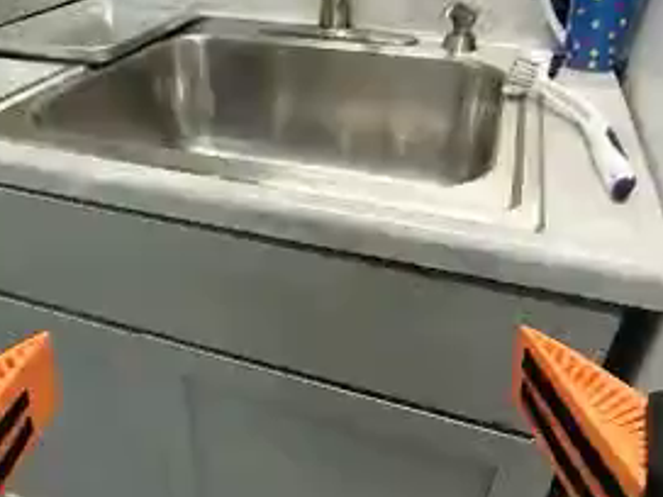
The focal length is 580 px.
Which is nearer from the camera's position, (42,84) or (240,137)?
(42,84)

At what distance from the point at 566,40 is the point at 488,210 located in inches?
16.29

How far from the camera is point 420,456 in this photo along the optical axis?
607 millimetres

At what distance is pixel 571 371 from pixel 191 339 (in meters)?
0.499

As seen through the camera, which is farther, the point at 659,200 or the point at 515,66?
the point at 515,66

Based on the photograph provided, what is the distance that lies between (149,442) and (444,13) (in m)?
0.766

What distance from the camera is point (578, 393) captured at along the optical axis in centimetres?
15.1

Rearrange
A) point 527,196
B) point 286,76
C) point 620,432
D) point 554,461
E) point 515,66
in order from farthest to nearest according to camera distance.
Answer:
1. point 286,76
2. point 515,66
3. point 527,196
4. point 554,461
5. point 620,432

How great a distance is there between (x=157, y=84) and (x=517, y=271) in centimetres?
63.9

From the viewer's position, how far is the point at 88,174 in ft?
1.715

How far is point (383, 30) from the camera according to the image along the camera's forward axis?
0.910 meters

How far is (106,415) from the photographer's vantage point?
74.7 cm

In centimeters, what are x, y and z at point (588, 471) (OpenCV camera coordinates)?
(6.0, 5.2, 14.5)

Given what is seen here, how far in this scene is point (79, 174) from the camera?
1.722 ft

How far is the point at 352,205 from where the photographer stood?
1.600 ft

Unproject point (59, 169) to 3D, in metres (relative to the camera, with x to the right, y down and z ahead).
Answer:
(-0.261, -0.076, 0.529)

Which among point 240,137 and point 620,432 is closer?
point 620,432

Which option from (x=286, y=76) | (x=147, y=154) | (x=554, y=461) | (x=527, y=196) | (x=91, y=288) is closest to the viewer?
(x=554, y=461)

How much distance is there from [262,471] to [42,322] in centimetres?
31.7

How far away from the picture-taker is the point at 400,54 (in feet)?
2.714

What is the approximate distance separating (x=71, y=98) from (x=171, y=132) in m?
0.237

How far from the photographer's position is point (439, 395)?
1.809 feet

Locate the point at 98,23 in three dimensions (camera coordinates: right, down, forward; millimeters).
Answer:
(-404, -392, 946)
